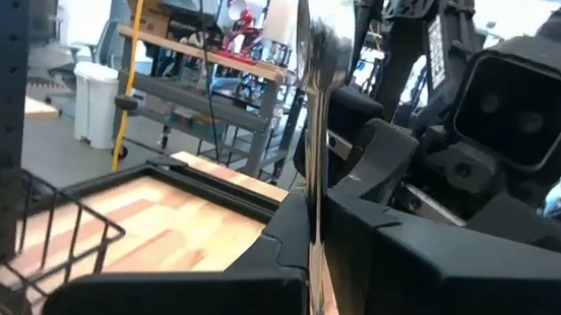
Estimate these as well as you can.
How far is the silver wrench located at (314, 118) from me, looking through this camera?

Approximately 0.10 metres.

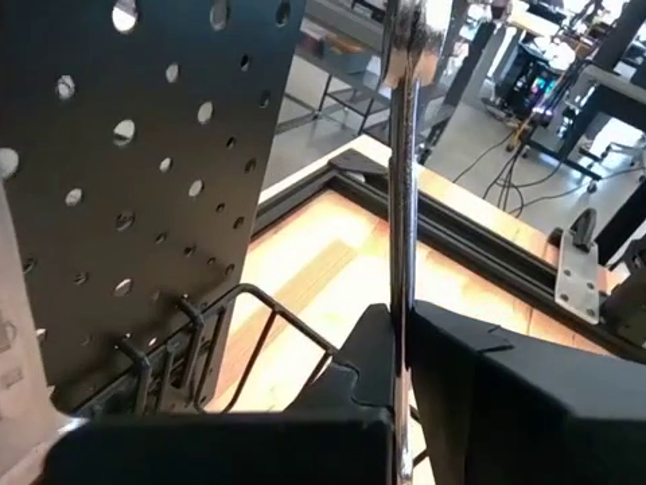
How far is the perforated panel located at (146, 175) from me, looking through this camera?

Approximately 0.12 metres.

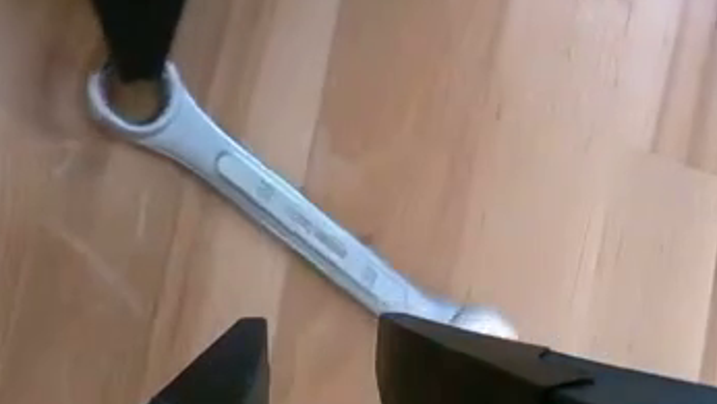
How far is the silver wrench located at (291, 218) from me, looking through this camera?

Approximately 0.16 metres.

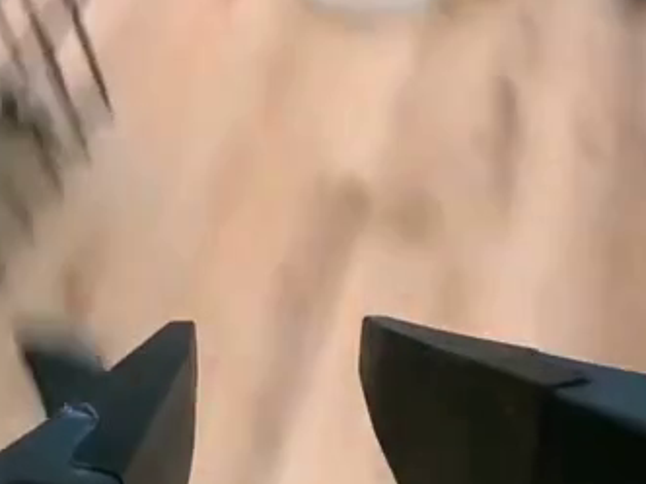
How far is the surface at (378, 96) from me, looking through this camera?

Approximately 0.40 metres.

